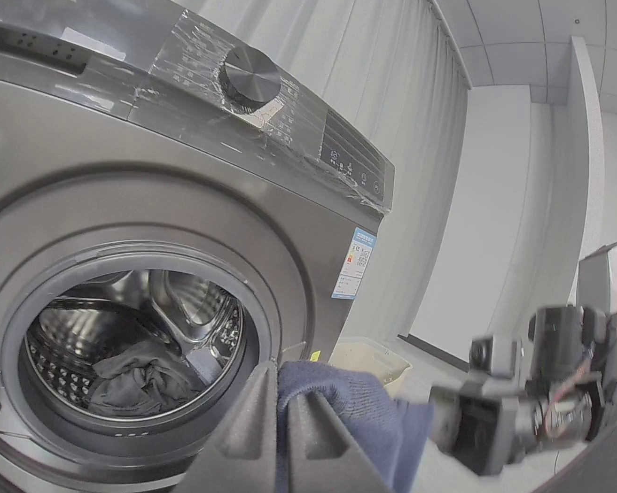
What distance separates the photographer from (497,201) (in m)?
2.038

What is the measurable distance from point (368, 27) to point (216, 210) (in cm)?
142.1

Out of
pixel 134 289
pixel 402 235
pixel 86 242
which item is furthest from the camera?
pixel 402 235

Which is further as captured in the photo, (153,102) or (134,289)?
(134,289)

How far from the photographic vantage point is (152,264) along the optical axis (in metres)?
0.180

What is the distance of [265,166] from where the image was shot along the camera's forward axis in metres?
0.228

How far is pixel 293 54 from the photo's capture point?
30.24 inches

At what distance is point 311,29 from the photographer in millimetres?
786

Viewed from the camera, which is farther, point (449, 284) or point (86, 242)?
point (449, 284)

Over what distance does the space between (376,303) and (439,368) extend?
0.942 m

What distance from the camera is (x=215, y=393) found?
340mm

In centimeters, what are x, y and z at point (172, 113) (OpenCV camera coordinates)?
(-10.5, -10.6, 15.8)

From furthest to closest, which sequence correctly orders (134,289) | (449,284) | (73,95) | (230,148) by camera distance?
(449,284) → (134,289) → (230,148) → (73,95)

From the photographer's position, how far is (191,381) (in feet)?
1.166

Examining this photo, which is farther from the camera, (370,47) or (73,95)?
(370,47)

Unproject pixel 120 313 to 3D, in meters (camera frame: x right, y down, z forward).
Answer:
(-0.392, 0.147, 0.413)

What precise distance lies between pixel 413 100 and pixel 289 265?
1659mm

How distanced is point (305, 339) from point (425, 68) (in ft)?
6.691

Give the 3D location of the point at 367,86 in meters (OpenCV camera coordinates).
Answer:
(0.311, -0.787, 1.068)

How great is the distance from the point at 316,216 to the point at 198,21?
0.241 m

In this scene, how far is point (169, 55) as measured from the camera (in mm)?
140

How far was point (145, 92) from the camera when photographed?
0.139 meters

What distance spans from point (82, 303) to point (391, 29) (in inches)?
73.79
